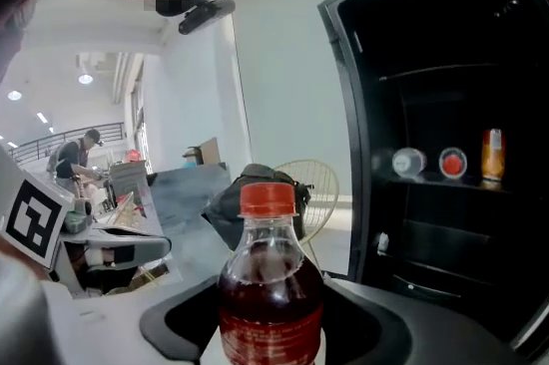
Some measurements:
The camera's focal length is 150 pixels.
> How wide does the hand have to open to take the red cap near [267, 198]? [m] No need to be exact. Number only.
0.02
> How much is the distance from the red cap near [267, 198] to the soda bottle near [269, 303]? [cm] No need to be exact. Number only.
6
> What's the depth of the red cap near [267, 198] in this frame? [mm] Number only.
85
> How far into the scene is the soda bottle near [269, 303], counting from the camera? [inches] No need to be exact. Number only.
3
